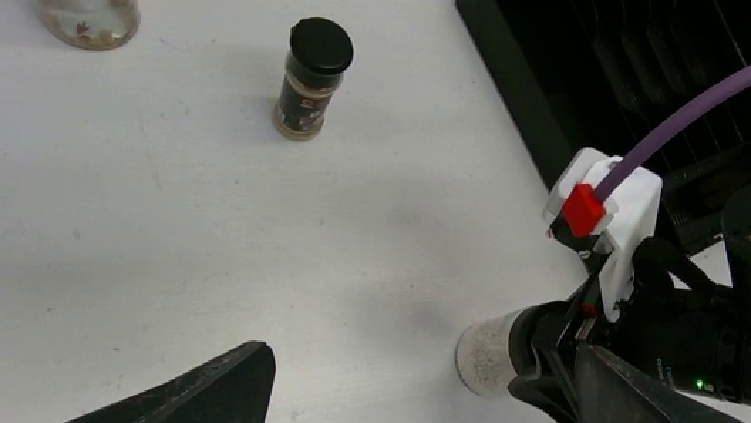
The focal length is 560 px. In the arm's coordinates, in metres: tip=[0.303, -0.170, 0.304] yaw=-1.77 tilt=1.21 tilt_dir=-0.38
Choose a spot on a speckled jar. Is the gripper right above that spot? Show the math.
Speckled jar: at (86, 4)
Spot straight below the gripper: (267, 416)
Offset right in the image ≈ -0.145 m
Offset up in the image ≈ 0.251 m
Image right, in the arm's axes = (cos(yaw), sin(yaw)) = (cos(-1.77), sin(-1.77)) = (-0.198, -0.980)
Image up, in the arm's axes = (-sin(yaw), cos(yaw)) = (0.980, -0.198)
Move = offset right * image right + offset up * image up = -0.145 * (-0.198, -0.980) + 0.251 * (0.980, -0.198) = (0.275, 0.092) m
New position = tip + move = (0.303, -0.170) + (0.275, 0.092) = (0.578, -0.078) m
Length of the move = sqrt(0.275^2 + 0.092^2) = 0.290 m
Lined up (within 0.02 m)? 0.290 >= 0.02, so no
